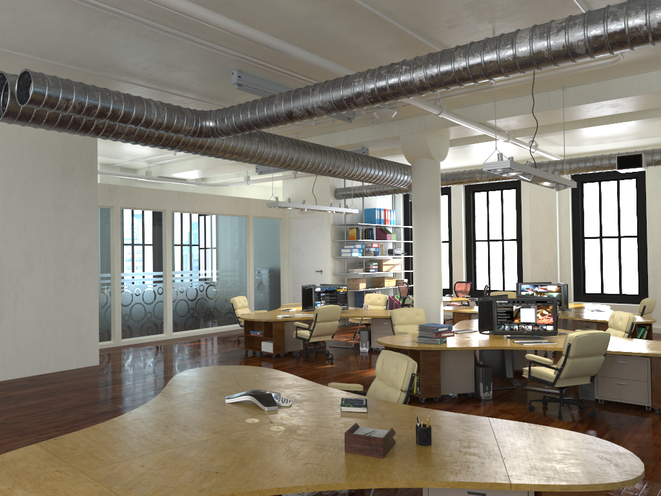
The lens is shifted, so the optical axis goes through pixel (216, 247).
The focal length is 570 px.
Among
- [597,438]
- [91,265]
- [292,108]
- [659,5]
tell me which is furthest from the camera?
[91,265]

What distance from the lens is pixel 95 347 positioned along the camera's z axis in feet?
33.5

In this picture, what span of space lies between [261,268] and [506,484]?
43.0 feet

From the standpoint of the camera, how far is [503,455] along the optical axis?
3.29 metres

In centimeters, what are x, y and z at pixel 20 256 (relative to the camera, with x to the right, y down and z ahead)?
(-315, 13, 924)

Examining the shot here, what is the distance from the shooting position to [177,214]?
13781mm

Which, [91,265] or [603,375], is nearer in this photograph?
[603,375]

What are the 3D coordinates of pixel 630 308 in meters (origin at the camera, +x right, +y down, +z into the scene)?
(10.05, 1.46, 13.87)

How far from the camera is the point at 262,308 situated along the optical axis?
15954 mm

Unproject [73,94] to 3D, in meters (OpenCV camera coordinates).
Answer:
(-1.42, -1.53, 5.70)

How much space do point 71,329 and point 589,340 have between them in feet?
24.7

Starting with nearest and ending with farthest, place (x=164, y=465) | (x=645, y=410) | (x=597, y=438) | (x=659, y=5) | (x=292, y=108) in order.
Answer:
(x=164, y=465)
(x=597, y=438)
(x=659, y=5)
(x=292, y=108)
(x=645, y=410)

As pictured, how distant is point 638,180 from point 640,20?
12.3 meters

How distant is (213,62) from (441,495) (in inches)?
229

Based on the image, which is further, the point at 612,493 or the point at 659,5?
the point at 612,493

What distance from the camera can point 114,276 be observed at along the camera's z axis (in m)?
12.4

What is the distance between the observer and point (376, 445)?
3280mm

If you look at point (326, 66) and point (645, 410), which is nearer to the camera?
point (326, 66)

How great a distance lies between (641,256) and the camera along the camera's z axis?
1386 cm

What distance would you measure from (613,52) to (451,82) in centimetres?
117

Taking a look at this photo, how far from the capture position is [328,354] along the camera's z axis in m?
10.7

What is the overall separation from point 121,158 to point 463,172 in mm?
8136

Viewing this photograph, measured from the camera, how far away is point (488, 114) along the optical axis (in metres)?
9.58
